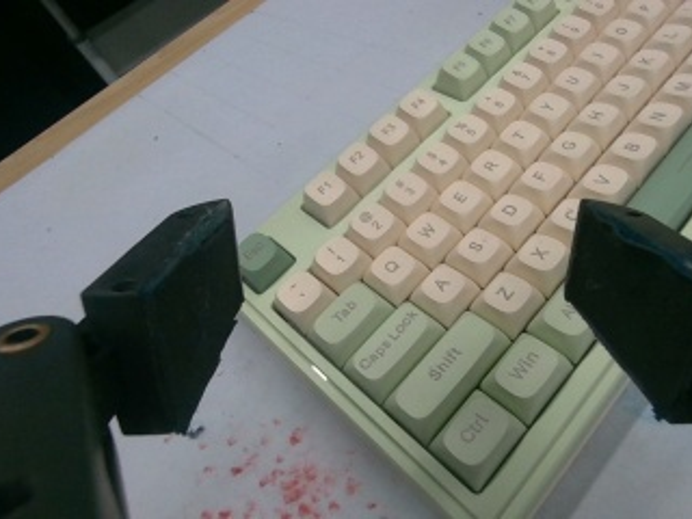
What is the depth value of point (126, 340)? 75 mm
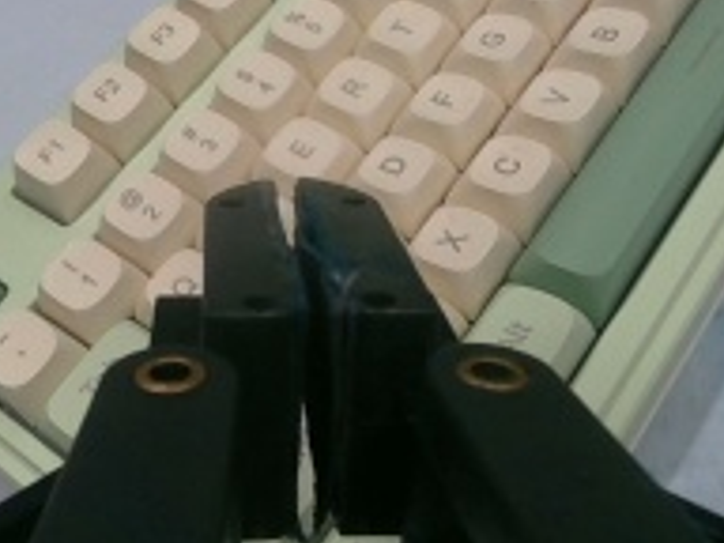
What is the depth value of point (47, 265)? 165 mm
